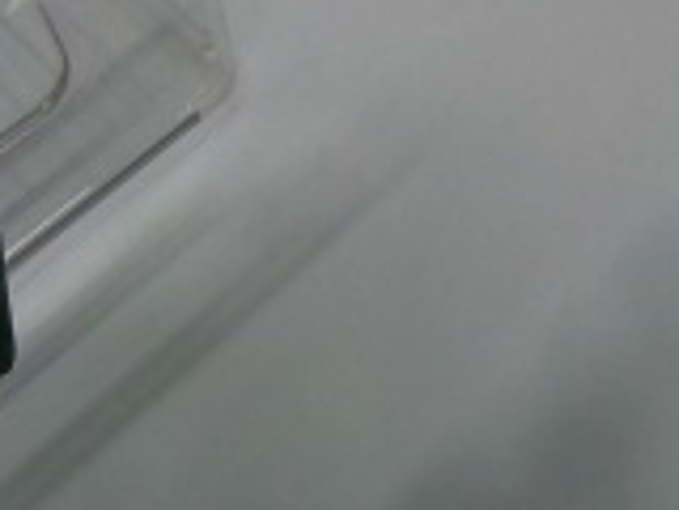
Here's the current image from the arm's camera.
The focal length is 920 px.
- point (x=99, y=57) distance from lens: 7.8 inches
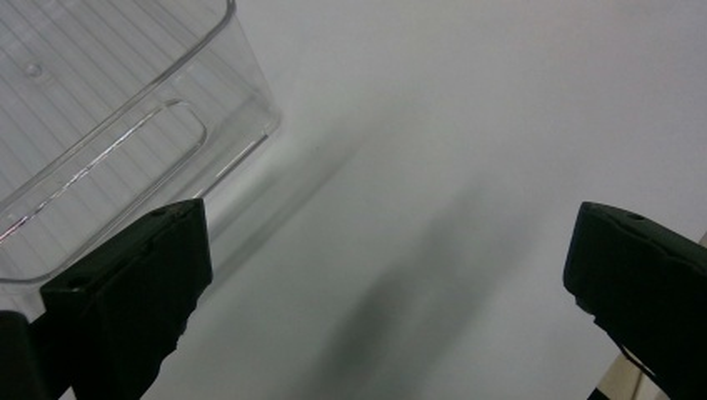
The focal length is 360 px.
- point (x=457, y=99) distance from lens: 7.5 inches
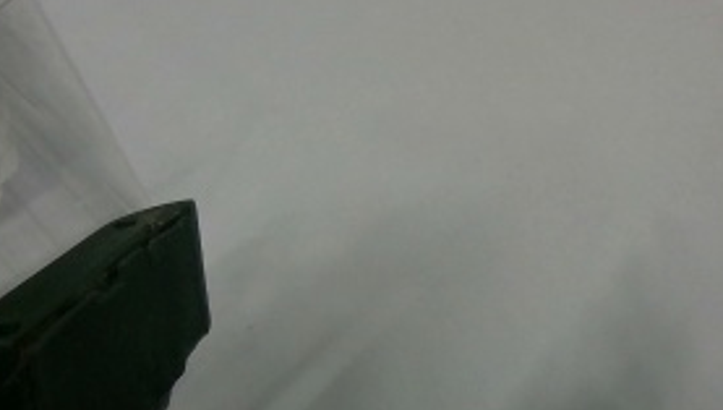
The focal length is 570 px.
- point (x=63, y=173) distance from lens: 6.2 inches
